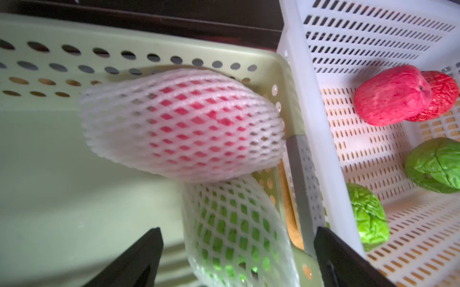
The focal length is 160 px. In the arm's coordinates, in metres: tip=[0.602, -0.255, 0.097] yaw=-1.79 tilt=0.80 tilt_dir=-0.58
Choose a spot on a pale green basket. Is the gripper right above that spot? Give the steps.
Pale green basket: at (55, 50)
Spot straight below the gripper: (232, 233)
Error right in the picture ~ -0.105 m
Error up in the picture ~ 0.094 m
Picture right, in the arm's axes = (cos(yaw), sin(yaw)) = (cos(-1.79), sin(-1.79)) = (-0.217, -0.976)
Picture up, in the arm's axes = (-sin(yaw), cos(yaw)) = (0.976, -0.217)
Move = error right * picture right + error up * picture up = -0.105 * (-0.217, -0.976) + 0.094 * (0.976, -0.217) = (0.115, 0.082) m
New position = tip + move = (0.602, -0.255) + (0.115, 0.082) = (0.717, -0.173) m
Length of the move = sqrt(0.115**2 + 0.082**2) = 0.141 m
Lined up (within 0.02 m)? 0.141 >= 0.02, so no
